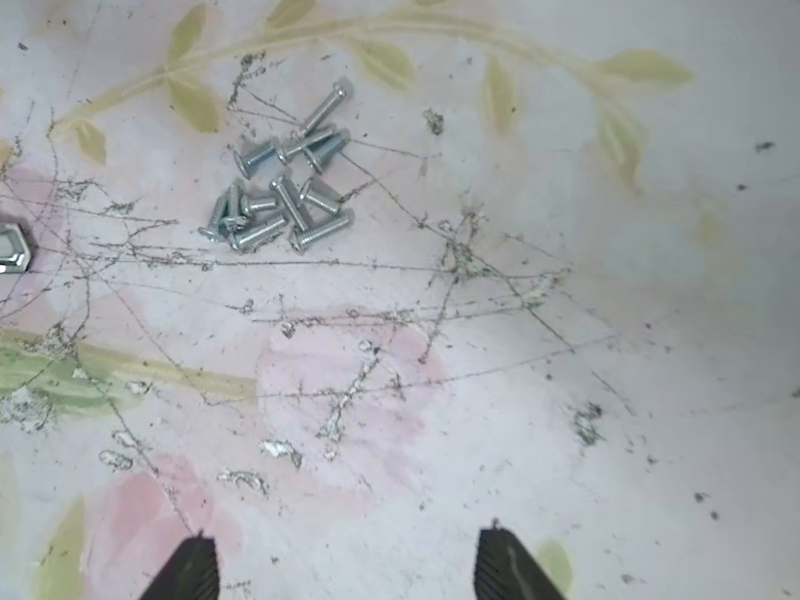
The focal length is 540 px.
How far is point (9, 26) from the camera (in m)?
0.242
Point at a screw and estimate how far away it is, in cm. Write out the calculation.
Position in the image: (303, 240)
Edge pixels: (291, 246), (352, 217)
Size in the image = √((352 - 291)² + (246 - 217)²) = 68 px
Real size ≈ 2.5 cm
Depth = focal length · real size / size in the image = 540 · 2.5 / 68 = 19.9 cm
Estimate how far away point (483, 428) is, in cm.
19.0
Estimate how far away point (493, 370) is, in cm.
19.0
